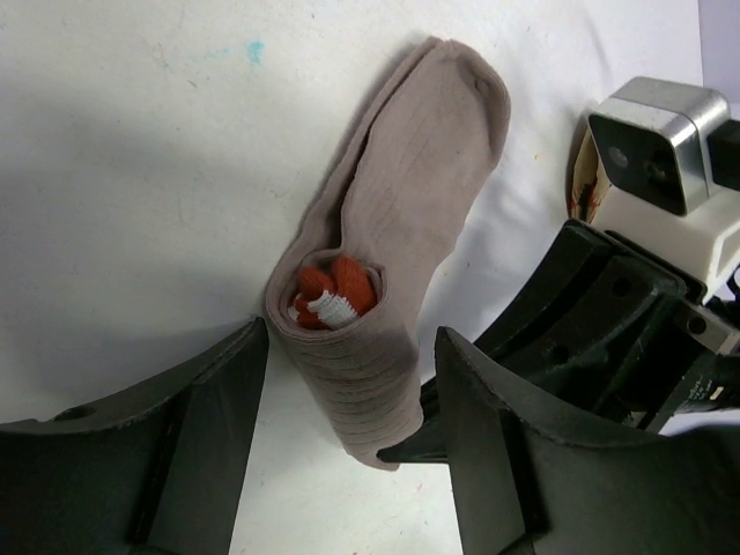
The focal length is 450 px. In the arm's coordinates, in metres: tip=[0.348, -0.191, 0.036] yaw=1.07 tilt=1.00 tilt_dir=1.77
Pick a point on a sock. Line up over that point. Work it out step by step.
Sock: at (424, 147)
Where the gripper would land: (350, 334)
Error right in the picture ≈ 0.063 m
Error up in the picture ≈ 0.058 m
Picture right, in the arm's axes = (cos(yaw), sin(yaw)) = (cos(1.07), sin(1.07)) = (0.480, 0.877)
Picture up, in the arm's axes = (-sin(yaw), cos(yaw)) = (-0.877, 0.480)
Move = error right * picture right + error up * picture up = 0.063 * (0.480, 0.877) + 0.058 * (-0.877, 0.480) = (-0.021, 0.083) m
New position = tip + move = (0.348, -0.191) + (-0.021, 0.083) = (0.327, -0.108) m
Distance to move = sqrt((-0.021)^2 + 0.083^2) = 0.086 m
Lined up to begin with (within 0.02 m)? 0.086 >= 0.02, so no
